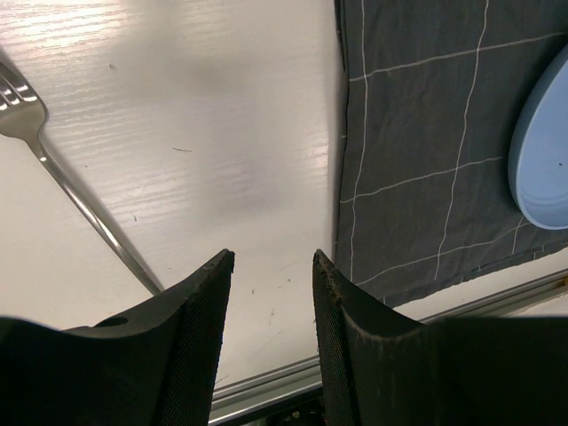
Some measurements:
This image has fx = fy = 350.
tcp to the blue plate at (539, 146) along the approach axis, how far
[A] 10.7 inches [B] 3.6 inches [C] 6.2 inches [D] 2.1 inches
C
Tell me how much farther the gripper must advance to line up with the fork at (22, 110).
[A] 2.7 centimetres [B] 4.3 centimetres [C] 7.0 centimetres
C
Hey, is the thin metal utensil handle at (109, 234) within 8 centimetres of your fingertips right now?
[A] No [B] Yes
A
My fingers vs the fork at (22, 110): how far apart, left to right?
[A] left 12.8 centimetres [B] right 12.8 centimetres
A
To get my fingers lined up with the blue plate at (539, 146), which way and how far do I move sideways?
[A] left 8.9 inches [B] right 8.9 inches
B
